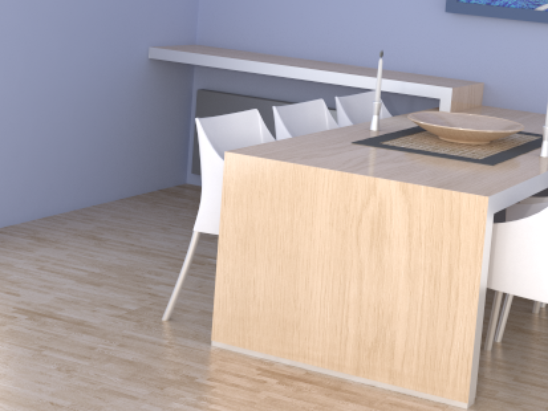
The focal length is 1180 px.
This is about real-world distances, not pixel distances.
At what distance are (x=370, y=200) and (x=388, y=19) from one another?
8.57 ft

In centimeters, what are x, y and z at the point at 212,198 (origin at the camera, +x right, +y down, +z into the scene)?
(-23, -3, 448)

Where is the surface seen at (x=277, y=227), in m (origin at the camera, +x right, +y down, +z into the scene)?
(0.02, 0.08, 4.18)

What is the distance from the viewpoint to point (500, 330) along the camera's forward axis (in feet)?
15.1

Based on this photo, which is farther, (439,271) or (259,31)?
(259,31)

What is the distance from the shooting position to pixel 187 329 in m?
4.56

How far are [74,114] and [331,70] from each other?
4.37ft

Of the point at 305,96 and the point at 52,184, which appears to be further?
the point at 305,96

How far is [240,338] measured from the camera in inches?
170

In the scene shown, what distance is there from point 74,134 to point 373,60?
5.38ft

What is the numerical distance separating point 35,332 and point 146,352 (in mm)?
440

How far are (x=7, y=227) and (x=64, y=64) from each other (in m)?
0.86

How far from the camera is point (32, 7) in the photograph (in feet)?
18.9

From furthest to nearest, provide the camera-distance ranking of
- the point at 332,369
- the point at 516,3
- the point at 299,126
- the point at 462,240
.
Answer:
the point at 516,3 > the point at 299,126 > the point at 332,369 > the point at 462,240

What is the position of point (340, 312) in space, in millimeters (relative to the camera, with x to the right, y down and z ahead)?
(231, 367, 4102)

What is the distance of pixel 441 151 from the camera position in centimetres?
456

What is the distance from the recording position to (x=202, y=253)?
18.5ft

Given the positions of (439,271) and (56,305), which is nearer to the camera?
(439,271)

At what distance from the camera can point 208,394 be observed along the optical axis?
3.93 m

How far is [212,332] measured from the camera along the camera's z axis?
172 inches

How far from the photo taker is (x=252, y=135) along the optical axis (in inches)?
190

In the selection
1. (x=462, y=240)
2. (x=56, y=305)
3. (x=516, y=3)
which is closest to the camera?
(x=462, y=240)

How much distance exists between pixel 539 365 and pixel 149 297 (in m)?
1.60
